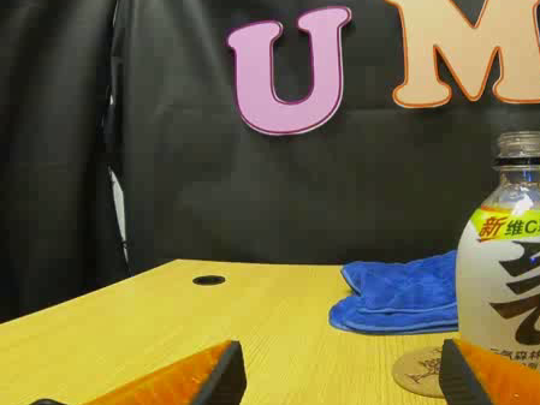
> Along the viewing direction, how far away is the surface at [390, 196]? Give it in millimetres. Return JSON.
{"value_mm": 708}
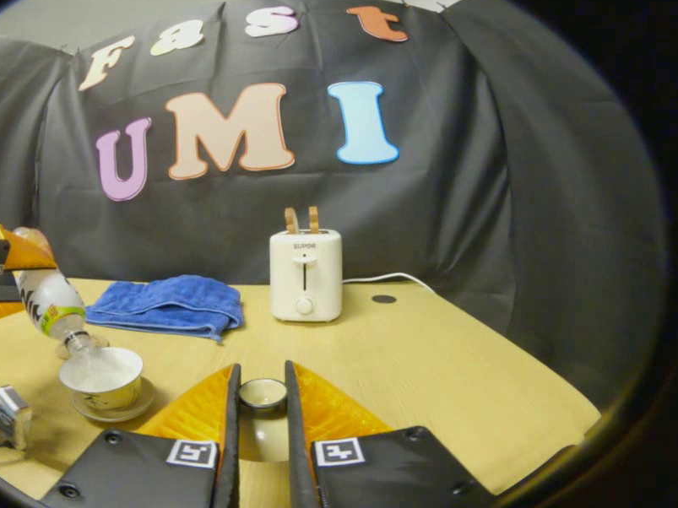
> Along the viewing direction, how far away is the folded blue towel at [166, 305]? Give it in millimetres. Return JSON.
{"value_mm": 414}
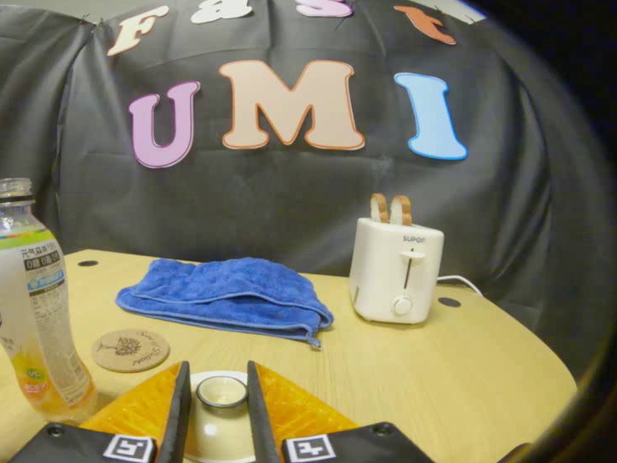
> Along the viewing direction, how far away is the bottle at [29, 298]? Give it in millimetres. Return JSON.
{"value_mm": 83}
